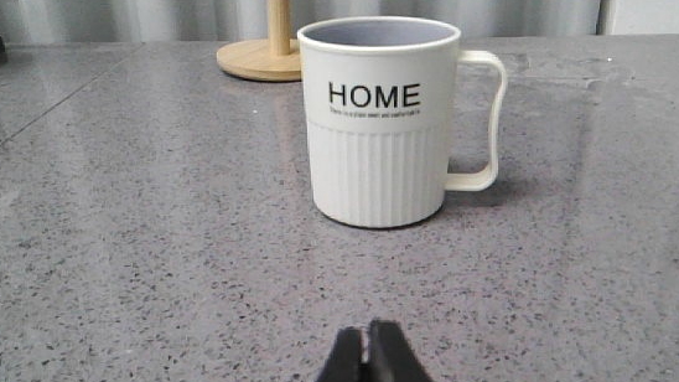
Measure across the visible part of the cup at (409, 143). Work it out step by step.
True size ≈ 11.7 cm
Opposite edges: (398, 17), (416, 222)
Apparent size = √((416 - 398)² + (222 - 17)²) = 206 px
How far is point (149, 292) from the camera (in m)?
0.275
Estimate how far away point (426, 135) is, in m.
0.306
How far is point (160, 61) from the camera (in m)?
0.646
